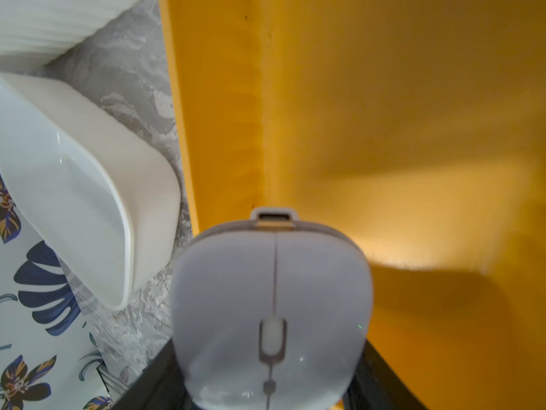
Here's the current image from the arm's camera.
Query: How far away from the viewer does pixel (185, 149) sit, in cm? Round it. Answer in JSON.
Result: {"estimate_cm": 11}
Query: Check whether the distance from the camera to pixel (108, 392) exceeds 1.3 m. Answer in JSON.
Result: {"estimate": false}
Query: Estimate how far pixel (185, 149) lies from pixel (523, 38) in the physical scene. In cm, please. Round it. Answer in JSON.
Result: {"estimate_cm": 16}
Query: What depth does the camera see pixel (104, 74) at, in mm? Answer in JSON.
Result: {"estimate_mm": 222}
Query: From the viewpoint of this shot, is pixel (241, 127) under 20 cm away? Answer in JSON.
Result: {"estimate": true}
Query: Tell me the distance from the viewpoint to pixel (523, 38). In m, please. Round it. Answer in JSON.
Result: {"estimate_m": 0.10}
